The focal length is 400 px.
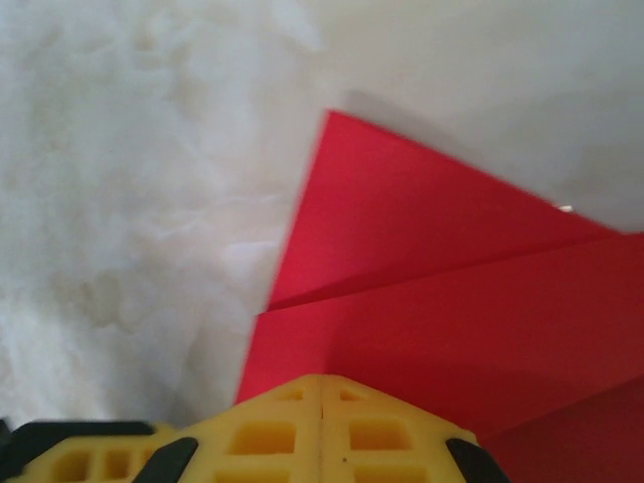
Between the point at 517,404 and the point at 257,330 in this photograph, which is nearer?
the point at 517,404

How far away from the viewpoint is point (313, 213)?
0.095m

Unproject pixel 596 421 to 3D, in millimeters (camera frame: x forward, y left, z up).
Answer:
(65, -45, -29)

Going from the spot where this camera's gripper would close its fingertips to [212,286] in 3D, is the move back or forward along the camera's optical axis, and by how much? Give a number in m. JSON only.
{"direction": "forward", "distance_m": 0.035}

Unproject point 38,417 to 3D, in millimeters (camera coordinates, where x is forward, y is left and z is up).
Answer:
(251, 182, -110)

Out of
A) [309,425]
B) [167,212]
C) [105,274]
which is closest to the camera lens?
[309,425]

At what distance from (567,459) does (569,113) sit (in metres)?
0.060

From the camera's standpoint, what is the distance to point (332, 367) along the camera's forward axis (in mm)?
94

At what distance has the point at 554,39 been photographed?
0.216ft

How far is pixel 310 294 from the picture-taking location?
0.098 m

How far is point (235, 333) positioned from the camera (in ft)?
0.408

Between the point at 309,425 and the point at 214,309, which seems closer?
the point at 309,425

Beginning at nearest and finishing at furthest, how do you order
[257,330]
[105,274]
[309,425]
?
[309,425] → [257,330] → [105,274]

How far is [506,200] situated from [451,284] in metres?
0.018

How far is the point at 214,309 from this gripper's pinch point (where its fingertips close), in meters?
0.052

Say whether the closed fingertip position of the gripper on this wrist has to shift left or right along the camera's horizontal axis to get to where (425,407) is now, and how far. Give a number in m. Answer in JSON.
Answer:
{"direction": "right", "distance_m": 0.020}

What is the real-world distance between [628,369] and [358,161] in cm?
6.0

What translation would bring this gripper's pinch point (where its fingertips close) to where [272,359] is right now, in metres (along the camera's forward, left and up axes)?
(0.016, 0.014, 0.004)

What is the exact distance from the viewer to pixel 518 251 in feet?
0.226

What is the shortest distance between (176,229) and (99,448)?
0.071 m

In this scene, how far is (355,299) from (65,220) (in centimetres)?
16.5

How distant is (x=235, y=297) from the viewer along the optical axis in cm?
12.2

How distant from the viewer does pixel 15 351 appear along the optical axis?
26.0 centimetres

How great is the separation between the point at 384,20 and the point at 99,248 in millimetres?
149

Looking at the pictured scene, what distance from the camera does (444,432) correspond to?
2.56 inches

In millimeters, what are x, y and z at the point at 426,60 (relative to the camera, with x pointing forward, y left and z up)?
(79, -21, 37)

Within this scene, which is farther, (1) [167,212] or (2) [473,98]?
(1) [167,212]
